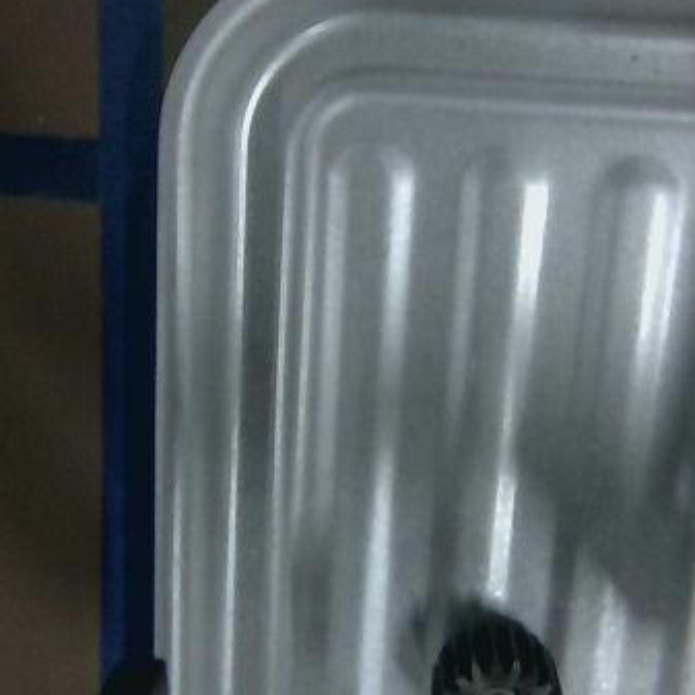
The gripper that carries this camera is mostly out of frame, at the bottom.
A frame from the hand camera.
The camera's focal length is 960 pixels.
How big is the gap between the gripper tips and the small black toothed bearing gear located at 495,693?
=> 0.8 centimetres.
